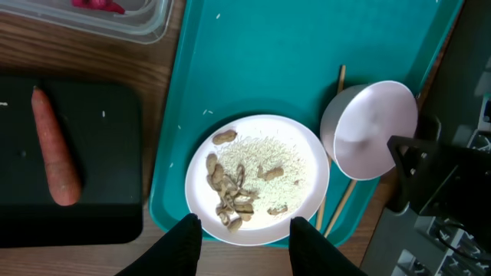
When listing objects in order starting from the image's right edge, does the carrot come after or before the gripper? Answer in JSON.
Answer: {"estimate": "after"}
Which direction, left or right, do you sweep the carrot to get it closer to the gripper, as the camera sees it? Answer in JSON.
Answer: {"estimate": "right"}
